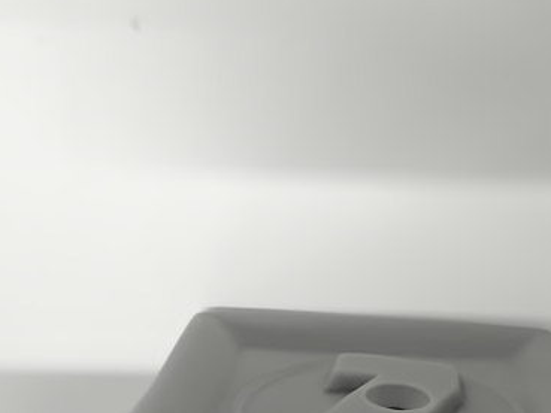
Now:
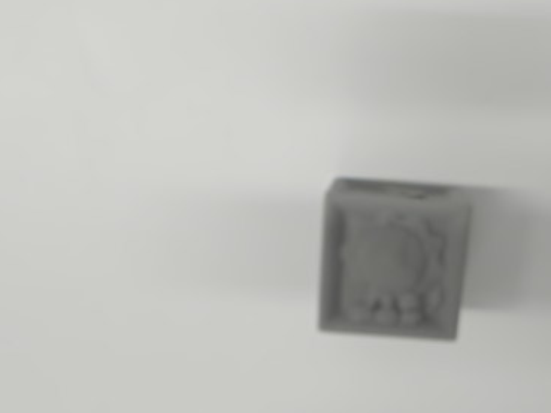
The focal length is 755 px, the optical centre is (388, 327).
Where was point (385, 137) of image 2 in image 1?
[348, 196]
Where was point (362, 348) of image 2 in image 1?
out of view
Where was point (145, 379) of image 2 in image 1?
out of view
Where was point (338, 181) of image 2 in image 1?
[213, 319]
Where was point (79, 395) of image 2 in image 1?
out of view
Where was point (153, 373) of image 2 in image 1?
out of view
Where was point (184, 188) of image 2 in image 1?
out of view
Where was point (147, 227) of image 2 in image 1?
out of view
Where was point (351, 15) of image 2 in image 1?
out of view
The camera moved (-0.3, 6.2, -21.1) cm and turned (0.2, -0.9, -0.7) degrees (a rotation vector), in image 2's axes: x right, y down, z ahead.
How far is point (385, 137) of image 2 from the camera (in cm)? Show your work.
Match in image 1: (348, 196)
Lens distortion: small
Corrected for the turn = (348, 196) rotated by (-0.2, 0.9, 0.7) degrees = (361, 198)
Parallax in y = 198 - 137 = 61 px
Pixels from centre = 198 - 327 = -129 px
Depth = (focal length × move down - pixels from centre × move ahead) / parallax = (755 × 6.2 - (-129) × (-21.1)) / 61 = (4681 - 2721.9) / 61 = 1959.1 / 61 = 32.1 cm
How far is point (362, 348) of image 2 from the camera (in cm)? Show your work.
Match in image 1: out of view, so can't triangulate
Depth by eye ≈ 34.8 cm
